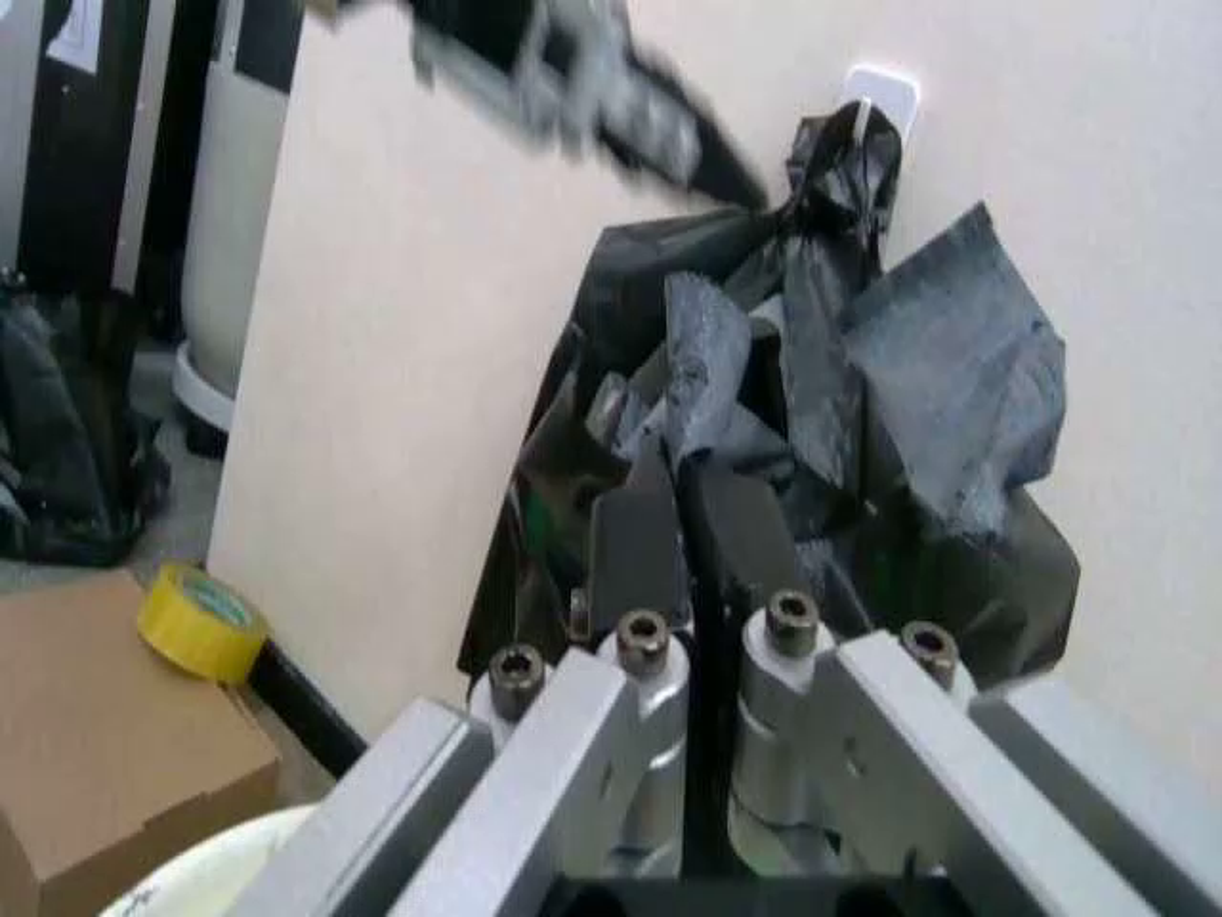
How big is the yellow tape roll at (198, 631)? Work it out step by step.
Real span: about 9.7 cm
Edge pixels: (182, 665), (222, 585)
Span in the image = sqrt((222 - 182)^2 + (665 - 585)^2) = 89 px
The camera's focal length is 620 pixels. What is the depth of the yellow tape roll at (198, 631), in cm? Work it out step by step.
Distance from the camera = focal length * real span / span in the image = 620 * 9.7 / 89 = 67.6 cm
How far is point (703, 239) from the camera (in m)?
0.421
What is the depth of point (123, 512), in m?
0.824
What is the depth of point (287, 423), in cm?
70.8
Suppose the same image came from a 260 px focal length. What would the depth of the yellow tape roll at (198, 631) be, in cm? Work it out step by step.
Distance from the camera = focal length * real span / span in the image = 260 * 9.7 / 89 = 28.3 cm
